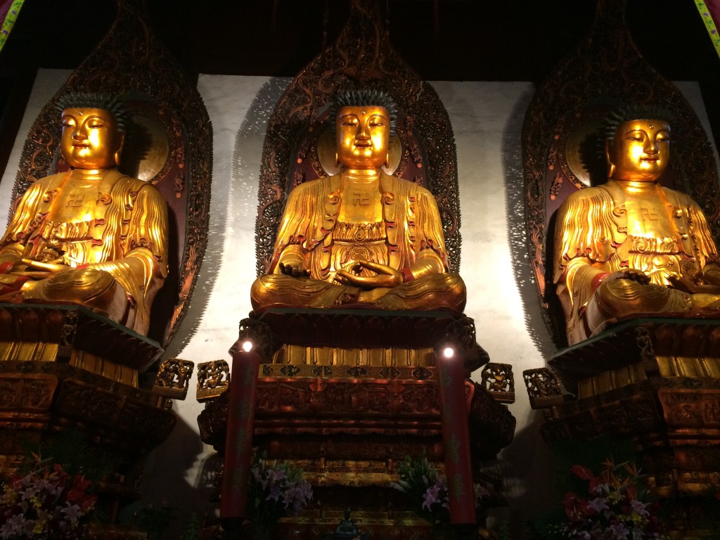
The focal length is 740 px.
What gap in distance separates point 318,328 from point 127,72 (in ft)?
8.41

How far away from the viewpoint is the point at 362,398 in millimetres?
2873

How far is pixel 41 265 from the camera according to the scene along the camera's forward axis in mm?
3646

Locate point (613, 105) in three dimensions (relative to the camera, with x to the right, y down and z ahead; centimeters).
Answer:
(169, -109, 490)

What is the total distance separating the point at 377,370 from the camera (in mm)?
3033

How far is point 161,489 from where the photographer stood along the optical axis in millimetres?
3809

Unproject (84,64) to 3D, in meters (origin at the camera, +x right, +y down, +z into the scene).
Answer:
(-1.80, -1.34, 4.81)

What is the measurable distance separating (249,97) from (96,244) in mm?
1699

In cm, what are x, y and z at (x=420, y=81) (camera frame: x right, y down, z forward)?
(40, -123, 479)

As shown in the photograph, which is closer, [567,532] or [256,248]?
[567,532]

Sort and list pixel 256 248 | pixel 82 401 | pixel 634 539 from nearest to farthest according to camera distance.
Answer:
pixel 634 539, pixel 82 401, pixel 256 248

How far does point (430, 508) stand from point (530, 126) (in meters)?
3.12

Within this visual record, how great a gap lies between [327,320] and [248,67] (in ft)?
9.27

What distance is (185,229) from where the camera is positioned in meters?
4.55

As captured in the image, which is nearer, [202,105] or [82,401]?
[82,401]

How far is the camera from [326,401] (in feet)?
9.41

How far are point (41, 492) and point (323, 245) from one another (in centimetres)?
215

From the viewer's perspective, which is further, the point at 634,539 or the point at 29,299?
the point at 29,299

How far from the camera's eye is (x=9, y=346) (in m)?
3.20

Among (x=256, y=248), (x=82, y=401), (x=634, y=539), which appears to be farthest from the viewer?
(x=256, y=248)

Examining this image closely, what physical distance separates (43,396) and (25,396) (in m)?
0.07

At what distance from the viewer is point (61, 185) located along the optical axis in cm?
445

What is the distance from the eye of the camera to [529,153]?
4719 mm
